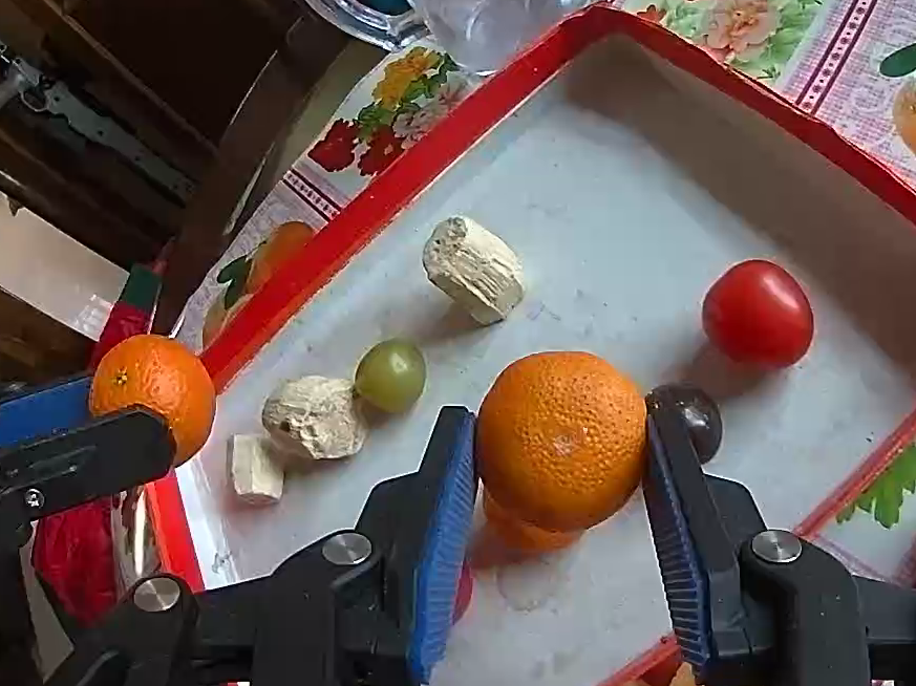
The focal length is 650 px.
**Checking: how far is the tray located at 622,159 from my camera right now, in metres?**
approximately 0.253 metres

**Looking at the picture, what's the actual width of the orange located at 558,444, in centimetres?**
approximately 3.0 centimetres

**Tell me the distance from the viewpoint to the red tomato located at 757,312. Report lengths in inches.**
approximately 7.0 inches

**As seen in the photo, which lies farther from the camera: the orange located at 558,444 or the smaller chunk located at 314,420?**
the smaller chunk

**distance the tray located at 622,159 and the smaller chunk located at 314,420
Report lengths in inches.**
approximately 6.1 inches

